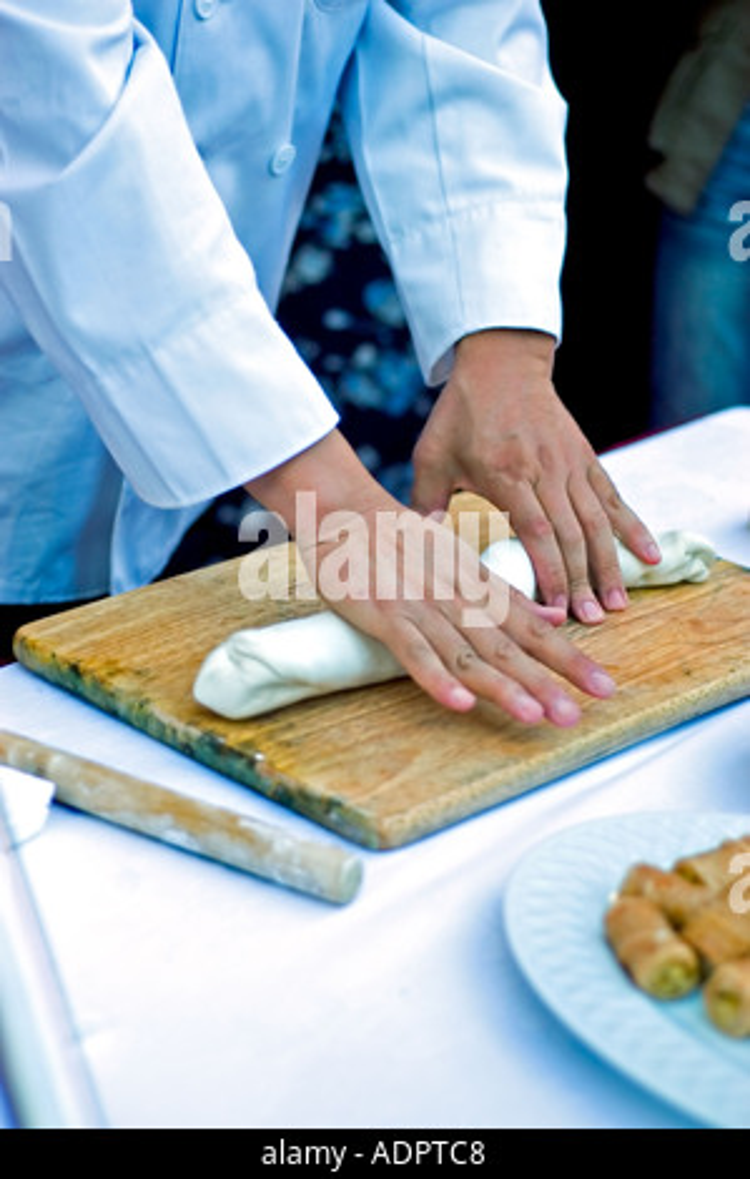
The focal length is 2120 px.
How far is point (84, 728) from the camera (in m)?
1.36
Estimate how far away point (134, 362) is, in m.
1.40
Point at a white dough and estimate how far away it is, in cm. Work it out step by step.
Pixel: (364, 658)
Endpoints: (194, 693), (706, 543)
Size in pixels = √((706 − 194)² + (693 − 543)²) = 534 px
Actual size ≈ 33.2 cm
Depth = focal length × actual size / size in pixels = 2120 × 33.2 / 534 = 131.8 cm
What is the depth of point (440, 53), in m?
1.66
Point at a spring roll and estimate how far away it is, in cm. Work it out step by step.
Pixel: (650, 949)
Endpoints: (615, 901), (686, 994)
Size in pixels = √((686 − 615)² + (994 − 901)²) = 117 px
Actual size ≈ 5.8 cm
Depth = focal length × actual size / size in pixels = 2120 × 5.8 / 117 = 105.1 cm
